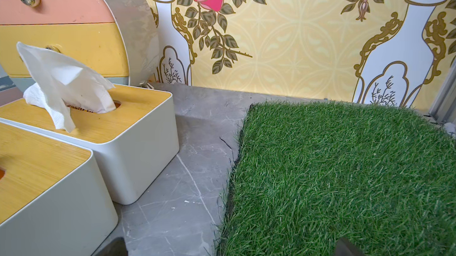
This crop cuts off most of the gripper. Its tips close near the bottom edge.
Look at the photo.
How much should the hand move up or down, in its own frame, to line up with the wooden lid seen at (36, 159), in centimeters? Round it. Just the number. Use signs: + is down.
+3
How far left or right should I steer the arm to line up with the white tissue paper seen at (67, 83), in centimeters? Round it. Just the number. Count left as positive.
+17
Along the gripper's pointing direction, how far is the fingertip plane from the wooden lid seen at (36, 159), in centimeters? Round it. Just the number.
10
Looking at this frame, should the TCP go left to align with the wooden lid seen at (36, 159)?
Yes.
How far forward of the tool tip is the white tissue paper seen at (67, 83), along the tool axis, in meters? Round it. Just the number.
0.15
